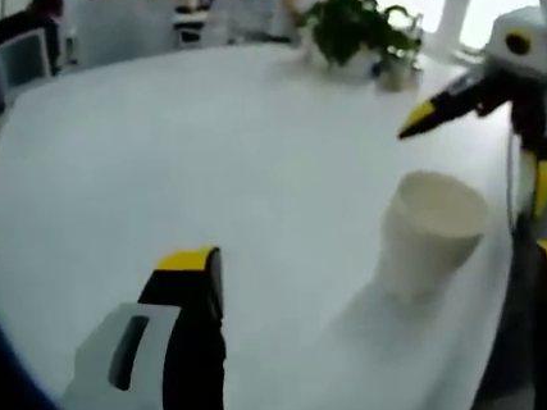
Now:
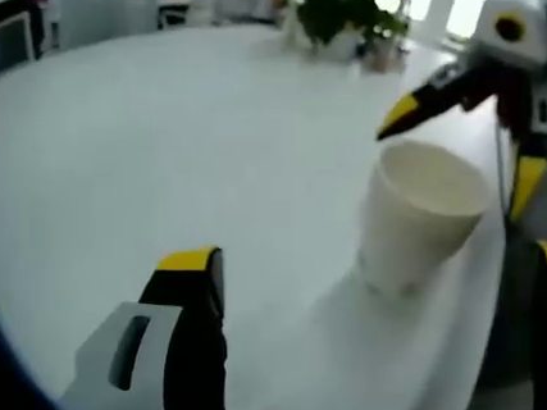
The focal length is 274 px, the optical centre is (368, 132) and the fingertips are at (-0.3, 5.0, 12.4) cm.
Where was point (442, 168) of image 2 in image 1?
[450, 191]
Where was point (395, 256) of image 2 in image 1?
[410, 268]
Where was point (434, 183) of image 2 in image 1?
[443, 204]
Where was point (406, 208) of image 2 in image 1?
[420, 228]
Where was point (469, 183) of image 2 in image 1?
[472, 204]
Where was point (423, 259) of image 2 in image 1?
[432, 272]
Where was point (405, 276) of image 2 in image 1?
[417, 286]
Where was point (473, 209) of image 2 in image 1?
[474, 226]
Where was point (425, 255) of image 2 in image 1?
[434, 269]
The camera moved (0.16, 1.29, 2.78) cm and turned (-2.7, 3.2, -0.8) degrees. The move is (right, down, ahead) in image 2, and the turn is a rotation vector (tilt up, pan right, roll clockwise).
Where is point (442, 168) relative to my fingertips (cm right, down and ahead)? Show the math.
In image 1: (450, 191)
Lens distortion: too large to triangulate
Estimated depth ≈ 17.4 cm
Right of the camera ≈ 4.9 cm
Down from the camera ≈ 2.3 cm
From the fingertips = (right, down, depth) - fingertips = (4.9, 2.3, 17.4) - (-0.3, 5.0, 12.4) = (5.2, -2.7, 5.0) cm
Is that point where the fingertips would close? no
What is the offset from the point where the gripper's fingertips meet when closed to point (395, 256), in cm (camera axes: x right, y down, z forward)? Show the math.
In image 1: (410, 268)
Lens distortion: too large to triangulate
Estimated depth ≈ 15.4 cm
Right of the camera ≈ 1.6 cm
Down from the camera ≈ 7.5 cm
From the fingertips = (right, down, depth) - fingertips = (1.6, 7.5, 15.4) - (-0.3, 5.0, 12.4) = (1.9, 2.5, 3.0) cm
Is that point where the fingertips would close? no
